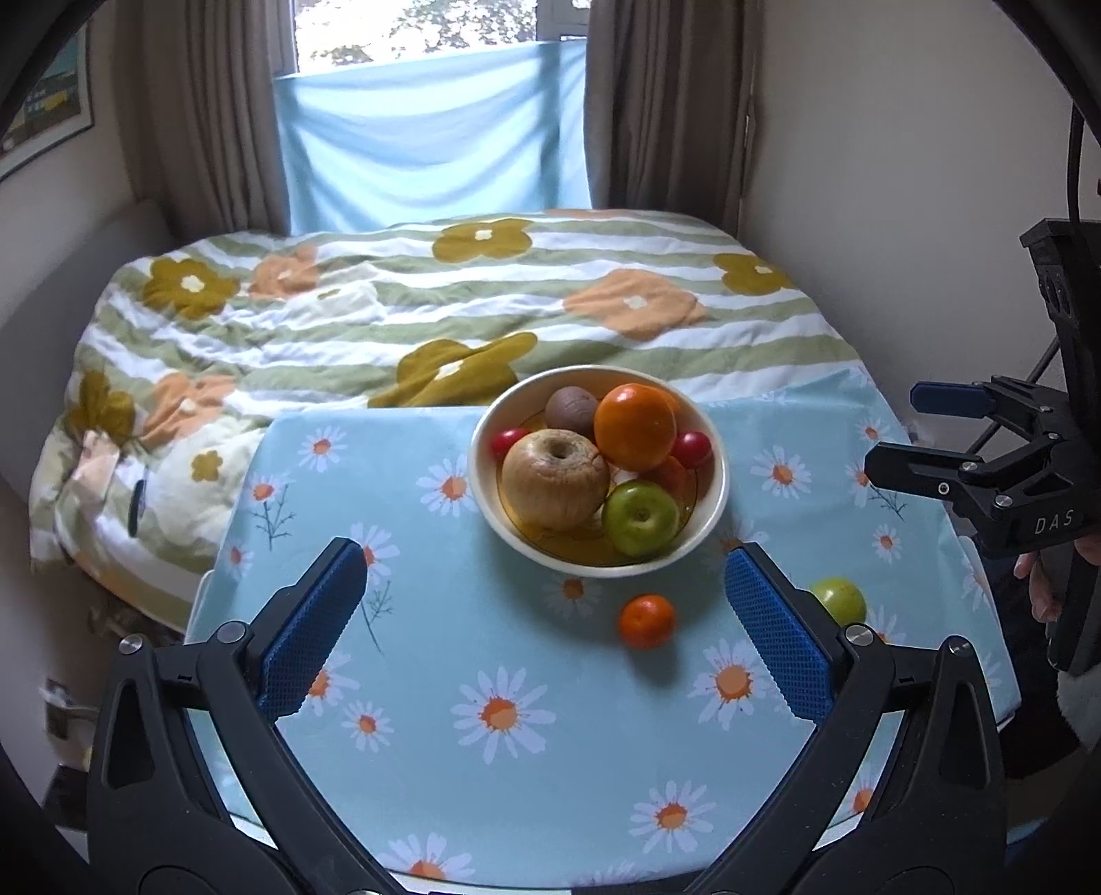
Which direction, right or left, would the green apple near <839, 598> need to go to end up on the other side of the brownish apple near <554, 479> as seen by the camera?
Left.
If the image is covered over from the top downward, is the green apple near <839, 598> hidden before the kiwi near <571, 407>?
No.
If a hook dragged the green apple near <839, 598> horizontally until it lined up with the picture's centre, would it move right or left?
Left.
